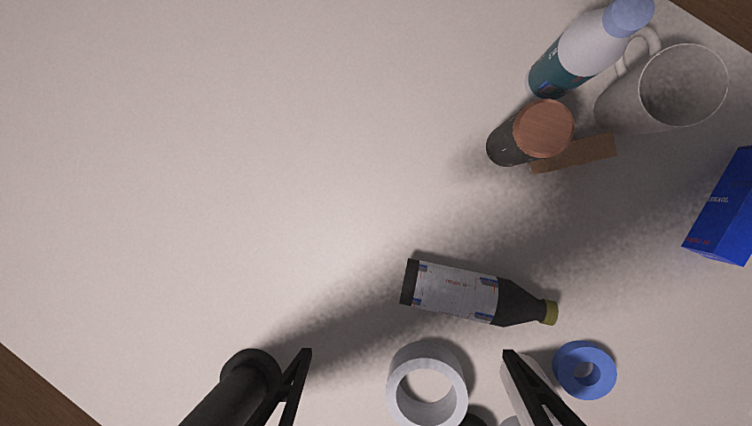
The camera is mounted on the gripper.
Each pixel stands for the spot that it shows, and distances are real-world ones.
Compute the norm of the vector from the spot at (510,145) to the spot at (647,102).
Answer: 9 inches
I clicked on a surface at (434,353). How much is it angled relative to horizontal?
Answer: 90 deg
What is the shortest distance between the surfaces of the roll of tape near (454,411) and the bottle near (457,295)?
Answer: 2 inches
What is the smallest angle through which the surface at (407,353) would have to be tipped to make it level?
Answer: 90 deg
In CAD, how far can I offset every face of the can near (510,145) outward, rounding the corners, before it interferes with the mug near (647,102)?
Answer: 3 inches
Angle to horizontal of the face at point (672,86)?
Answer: 85 deg
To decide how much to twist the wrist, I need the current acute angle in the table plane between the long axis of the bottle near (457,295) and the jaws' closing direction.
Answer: 11 deg
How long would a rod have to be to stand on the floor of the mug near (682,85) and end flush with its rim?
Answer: 4 inches
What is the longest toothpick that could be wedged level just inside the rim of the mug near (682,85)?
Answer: 3 inches
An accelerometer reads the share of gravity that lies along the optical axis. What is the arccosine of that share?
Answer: 8 deg
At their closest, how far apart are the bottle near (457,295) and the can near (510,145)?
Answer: 5 inches
